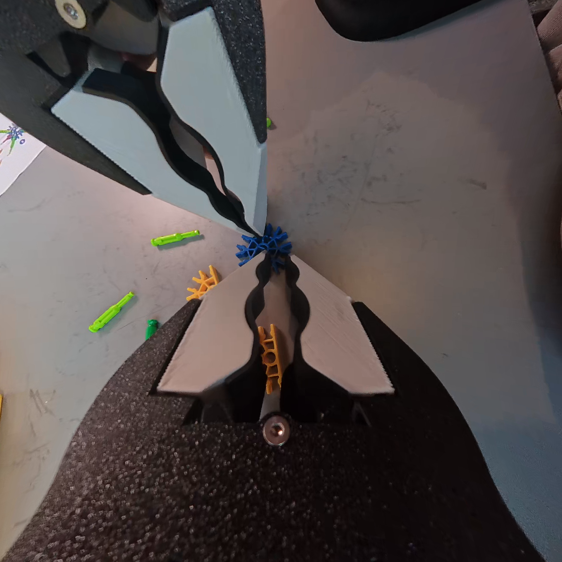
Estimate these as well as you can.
* **real distance the grey tabletop at <395, 182> to the surface at <39, 416>:** 11 inches
* **depth reading for the grey tabletop at <395, 182>:** 6 inches
* **the surface at <63, 445> range from camera:** 6 inches
